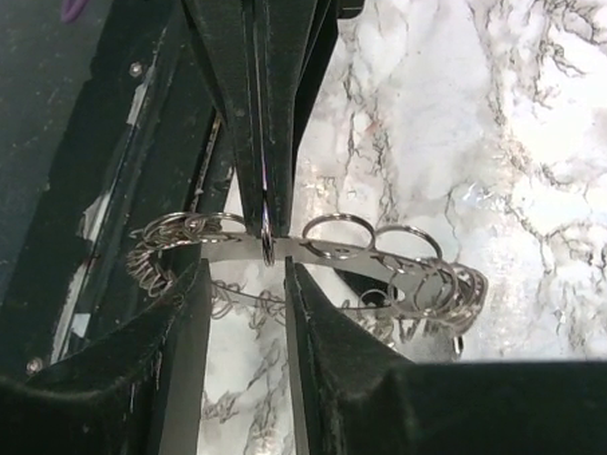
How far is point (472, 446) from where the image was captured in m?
0.032

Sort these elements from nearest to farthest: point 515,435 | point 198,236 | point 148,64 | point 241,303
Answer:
point 515,435, point 198,236, point 241,303, point 148,64

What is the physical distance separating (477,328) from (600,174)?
0.391ft

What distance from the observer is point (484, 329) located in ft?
1.012

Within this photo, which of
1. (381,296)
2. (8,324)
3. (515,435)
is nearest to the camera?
(515,435)

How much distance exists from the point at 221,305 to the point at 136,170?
0.417ft

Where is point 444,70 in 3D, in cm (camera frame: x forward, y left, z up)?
(36.4, -9.6, 10.9)

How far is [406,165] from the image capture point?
0.349m

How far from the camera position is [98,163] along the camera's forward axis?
397 millimetres

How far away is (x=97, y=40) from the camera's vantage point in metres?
0.438

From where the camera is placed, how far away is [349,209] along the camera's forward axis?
13.66 inches

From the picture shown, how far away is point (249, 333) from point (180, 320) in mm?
238

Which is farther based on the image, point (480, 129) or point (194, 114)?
point (194, 114)

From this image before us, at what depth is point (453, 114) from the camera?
1.157ft

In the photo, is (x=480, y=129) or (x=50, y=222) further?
(x=50, y=222)

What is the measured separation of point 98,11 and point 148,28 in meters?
0.060

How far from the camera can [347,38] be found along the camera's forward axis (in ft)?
1.275

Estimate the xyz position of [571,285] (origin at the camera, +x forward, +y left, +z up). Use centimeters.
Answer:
(30.6, -15.1, -3.3)

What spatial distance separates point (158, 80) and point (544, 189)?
0.290 metres

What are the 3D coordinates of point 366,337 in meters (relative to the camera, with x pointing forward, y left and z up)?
(0.094, -0.011, -0.019)

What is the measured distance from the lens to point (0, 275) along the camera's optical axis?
1.261ft

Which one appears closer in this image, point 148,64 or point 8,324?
point 8,324
